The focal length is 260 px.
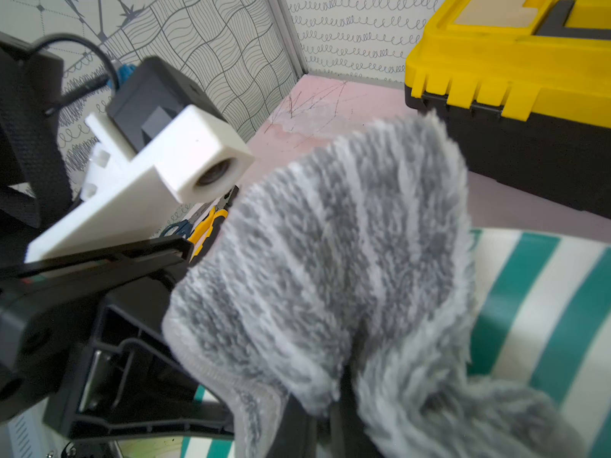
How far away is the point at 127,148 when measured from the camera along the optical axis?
0.102 metres

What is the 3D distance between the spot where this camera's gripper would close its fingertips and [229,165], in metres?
0.086

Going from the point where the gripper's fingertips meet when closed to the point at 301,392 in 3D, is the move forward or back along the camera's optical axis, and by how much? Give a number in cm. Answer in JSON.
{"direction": "back", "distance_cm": 2.3}

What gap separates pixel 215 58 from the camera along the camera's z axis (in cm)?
52.4

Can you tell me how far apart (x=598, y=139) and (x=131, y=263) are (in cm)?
35.3

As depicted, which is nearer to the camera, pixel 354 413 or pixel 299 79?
pixel 354 413

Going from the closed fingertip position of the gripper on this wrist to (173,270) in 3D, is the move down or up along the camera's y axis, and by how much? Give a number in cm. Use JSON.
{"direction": "up", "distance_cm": 3.0}

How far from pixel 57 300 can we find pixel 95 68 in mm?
461

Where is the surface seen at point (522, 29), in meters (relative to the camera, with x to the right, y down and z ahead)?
(0.197, -0.168, 0.218)

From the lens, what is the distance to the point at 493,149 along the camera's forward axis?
0.300 meters

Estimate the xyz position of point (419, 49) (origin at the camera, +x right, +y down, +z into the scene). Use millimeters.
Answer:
(128, -188, 279)

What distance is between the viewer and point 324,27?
1.783 feet

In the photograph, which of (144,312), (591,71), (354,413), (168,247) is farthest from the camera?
(591,71)

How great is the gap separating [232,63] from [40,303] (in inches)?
23.20

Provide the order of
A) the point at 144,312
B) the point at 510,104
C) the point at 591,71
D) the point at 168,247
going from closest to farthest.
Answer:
the point at 144,312
the point at 168,247
the point at 591,71
the point at 510,104

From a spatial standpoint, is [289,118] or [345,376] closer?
[345,376]

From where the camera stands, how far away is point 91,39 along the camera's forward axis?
385mm

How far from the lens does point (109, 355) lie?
10.6cm

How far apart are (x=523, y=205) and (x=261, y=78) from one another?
22.81 inches

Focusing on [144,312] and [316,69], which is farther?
[316,69]

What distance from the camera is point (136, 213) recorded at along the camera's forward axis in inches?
4.41

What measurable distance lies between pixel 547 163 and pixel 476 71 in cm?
12.8

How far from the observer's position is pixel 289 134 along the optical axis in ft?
1.791

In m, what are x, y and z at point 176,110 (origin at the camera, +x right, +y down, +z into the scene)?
(-0.047, -0.041, 0.096)

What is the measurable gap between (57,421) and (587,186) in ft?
1.454

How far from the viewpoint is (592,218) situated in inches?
11.22

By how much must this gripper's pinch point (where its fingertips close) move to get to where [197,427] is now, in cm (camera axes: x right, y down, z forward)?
(-5.2, 3.0, 1.7)
